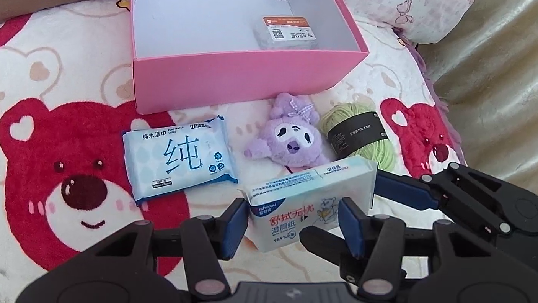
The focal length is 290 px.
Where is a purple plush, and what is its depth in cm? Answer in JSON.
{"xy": [288, 138], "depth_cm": 34.5}
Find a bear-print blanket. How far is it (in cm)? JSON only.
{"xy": [58, 94], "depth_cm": 26.1}
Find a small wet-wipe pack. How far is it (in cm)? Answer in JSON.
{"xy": [171, 159], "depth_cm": 29.1}
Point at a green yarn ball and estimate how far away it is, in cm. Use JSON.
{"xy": [381, 151], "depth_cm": 35.0}
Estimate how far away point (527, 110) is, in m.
0.595
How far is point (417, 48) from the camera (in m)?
0.895
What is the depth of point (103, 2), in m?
0.327
